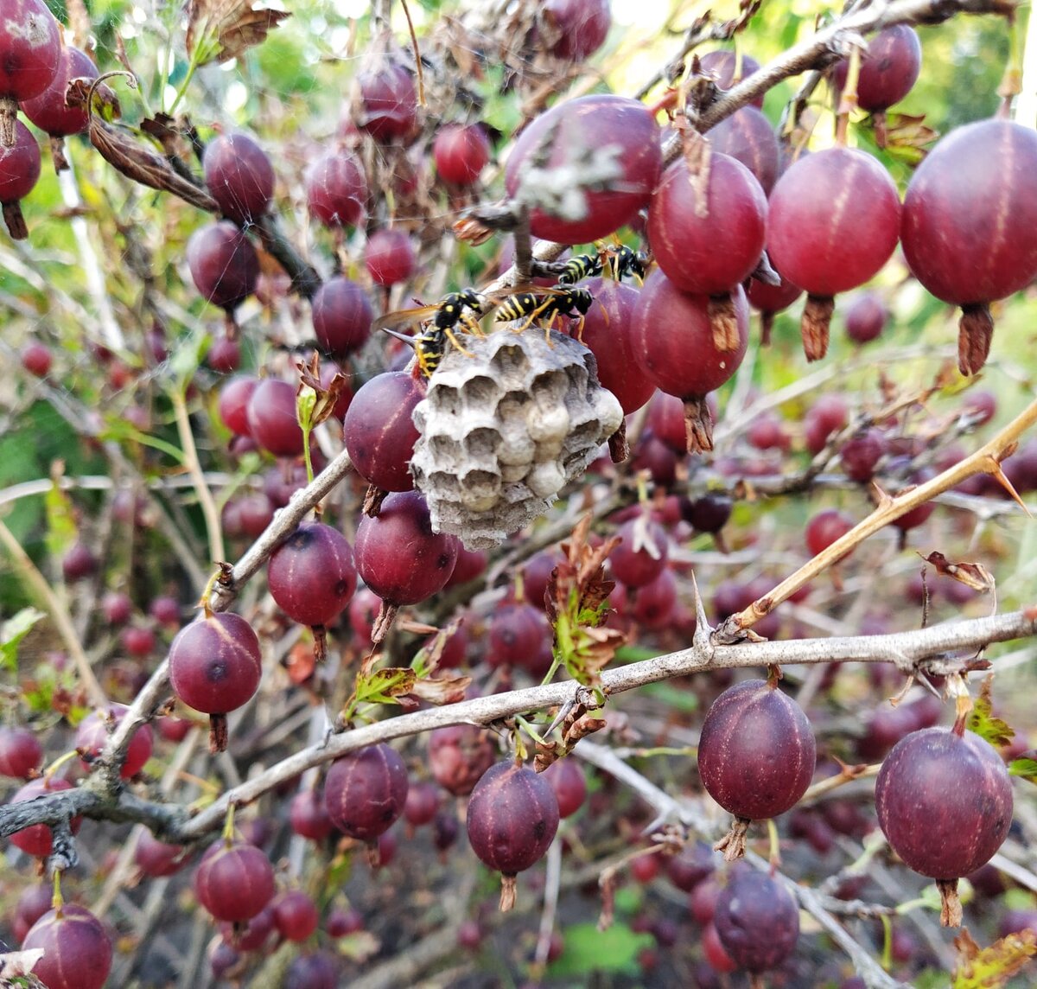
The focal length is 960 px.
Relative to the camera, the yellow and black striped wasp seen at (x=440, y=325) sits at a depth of 12.7 cm.
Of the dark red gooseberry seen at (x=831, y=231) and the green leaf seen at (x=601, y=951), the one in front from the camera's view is the dark red gooseberry.
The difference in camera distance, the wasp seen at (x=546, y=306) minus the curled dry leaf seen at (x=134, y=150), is -2.8 cm.
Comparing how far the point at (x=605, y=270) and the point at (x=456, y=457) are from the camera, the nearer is the point at (x=456, y=457).
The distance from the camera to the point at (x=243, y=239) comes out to 18.0 cm.
